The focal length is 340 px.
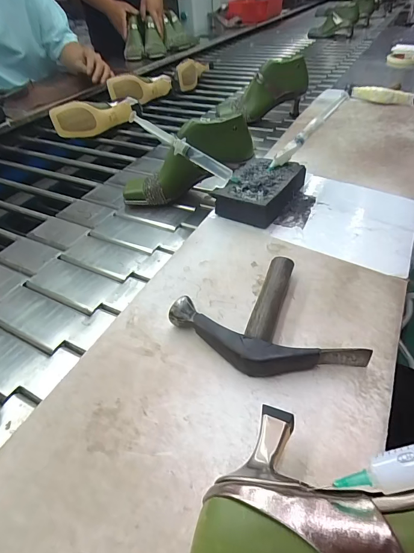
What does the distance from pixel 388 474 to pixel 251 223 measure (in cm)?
32.7

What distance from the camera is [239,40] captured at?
5.981 feet

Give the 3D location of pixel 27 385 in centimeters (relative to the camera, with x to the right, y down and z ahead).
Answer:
(-18.7, 11.3, 35.2)

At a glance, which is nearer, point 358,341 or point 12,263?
point 358,341

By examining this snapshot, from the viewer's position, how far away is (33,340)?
392 millimetres

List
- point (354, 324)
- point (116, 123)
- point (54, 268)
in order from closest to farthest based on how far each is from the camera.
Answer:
point (354, 324), point (54, 268), point (116, 123)

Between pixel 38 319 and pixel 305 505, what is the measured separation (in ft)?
1.177

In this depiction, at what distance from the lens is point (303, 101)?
0.968 metres

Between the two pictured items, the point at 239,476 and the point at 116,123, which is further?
the point at 116,123

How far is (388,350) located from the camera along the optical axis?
295 millimetres

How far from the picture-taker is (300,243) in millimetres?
409

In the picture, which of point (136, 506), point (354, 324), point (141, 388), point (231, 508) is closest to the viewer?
point (231, 508)

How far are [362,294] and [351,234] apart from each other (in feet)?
0.335

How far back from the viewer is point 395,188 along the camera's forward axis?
0.492 metres

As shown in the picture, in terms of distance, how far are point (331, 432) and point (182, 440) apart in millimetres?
110

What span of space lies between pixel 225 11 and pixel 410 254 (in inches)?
93.33

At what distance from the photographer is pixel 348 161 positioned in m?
0.550

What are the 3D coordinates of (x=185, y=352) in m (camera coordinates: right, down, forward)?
(-0.019, 0.069, 0.304)

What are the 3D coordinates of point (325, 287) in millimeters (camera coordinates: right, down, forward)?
(124, 12, 353)

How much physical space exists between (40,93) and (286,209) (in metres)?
1.091

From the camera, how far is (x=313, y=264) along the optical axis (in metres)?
0.380

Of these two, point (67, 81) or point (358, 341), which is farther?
point (67, 81)

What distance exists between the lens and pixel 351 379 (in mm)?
277
